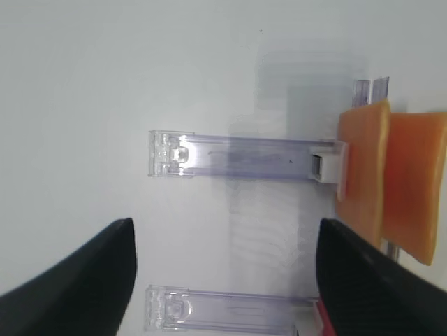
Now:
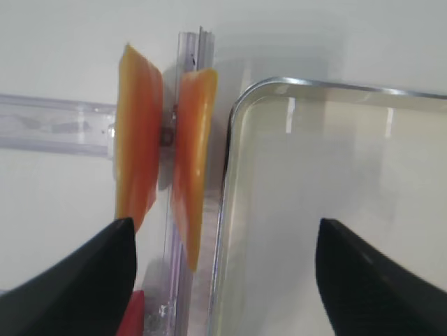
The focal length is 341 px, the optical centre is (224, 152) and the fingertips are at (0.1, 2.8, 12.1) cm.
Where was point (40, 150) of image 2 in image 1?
[241, 178]
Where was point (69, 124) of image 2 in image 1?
[265, 156]
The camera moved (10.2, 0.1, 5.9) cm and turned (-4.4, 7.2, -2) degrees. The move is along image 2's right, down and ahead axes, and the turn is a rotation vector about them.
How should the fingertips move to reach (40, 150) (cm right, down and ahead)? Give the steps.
In image 1: (241, 178)
Lens distortion: small
Without the rotation = (241, 178) rotated by (4.4, -7.2, 2) degrees = (198, 152)
Parallax in x = 198 − 40 = 158 px
Pixels from centre = 198 − 224 = -26 px
Depth = (focal length × move right − pixels from centre × move ahead) ÷ parallax = (341 × 10.2 − (-26) × 5.9) ÷ 158 = (3478.2 − (-153.4)) ÷ 158 = 3631.6 ÷ 158 = 23.0 cm
Right of the camera = (x − centre x) × depth ÷ focal length = (40 − 224) × 23.0 ÷ 341 = -12.4 cm
Down from the camera = (y − centre y) × depth ÷ focal length = (150 − 152) × 23.0 ÷ 341 = -0.1 cm
From the fingertips = (right, down, depth) − fingertips = (-12.4, -0.1, 23.0) − (0.1, 2.8, 12.1) = (-12.5, -2.9, 10.9) cm
Between the fingers? no
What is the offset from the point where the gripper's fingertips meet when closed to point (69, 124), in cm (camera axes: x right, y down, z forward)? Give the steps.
In image 1: (265, 156)
Lens distortion: small
Without the rotation = (265, 156) rotated by (4.4, -7.2, 2) degrees = (222, 130)
Parallax in x = 222 − 69 = 153 px
Pixels from centre = 222 − 224 = -2 px
Depth = (focal length × move right − pixels from centre × move ahead) ÷ parallax = (341 × 10.2 − (-2) × 5.9) ÷ 153 = (3478.2 − (-11.8)) ÷ 153 = 3490 ÷ 153 = 22.8 cm
Right of the camera = (x − centre x) × depth ÷ focal length = (69 − 224) × 22.8 ÷ 341 = -10.4 cm
Down from the camera = (y − centre y) × depth ÷ focal length = (124 − 152) × 22.8 ÷ 341 = -1.9 cm
From the fingertips = (right, down, depth) − fingertips = (-10.4, -1.9, 22.8) − (0.1, 2.8, 12.1) = (-10.5, -4.7, 10.7) cm
Between the fingers? no
